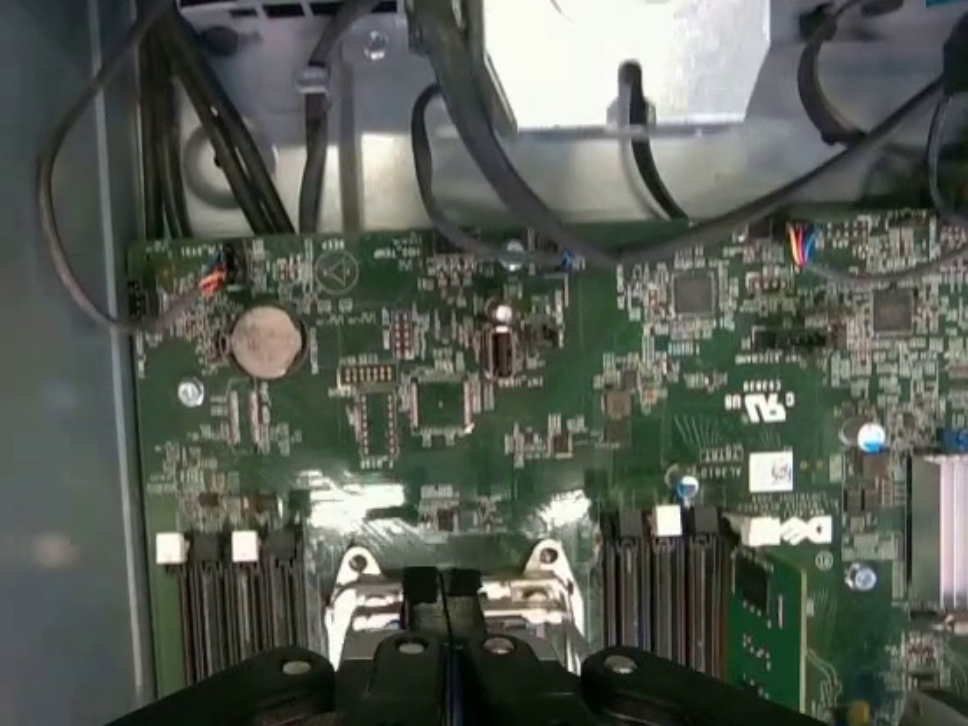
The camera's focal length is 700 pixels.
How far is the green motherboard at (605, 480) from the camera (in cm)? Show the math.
True size ≈ 22.9 cm
Edges: (142, 480), (951, 480)
Size in pixels = 951 - 142 = 809 px
Depth = focal length · true size / size in pixels = 700 · 22.9 / 809 = 19.8 cm
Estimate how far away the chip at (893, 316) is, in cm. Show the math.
True size ≈ 1.3 cm
Edges: (893, 290), (893, 334)
Size in pixels = 334 - 290 = 44 px
Depth = focal length · true size / size in pixels = 700 · 1.3 / 44 = 20.7 cm
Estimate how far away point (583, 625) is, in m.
0.205
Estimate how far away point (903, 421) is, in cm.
20.1
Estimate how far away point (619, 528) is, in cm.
18.9
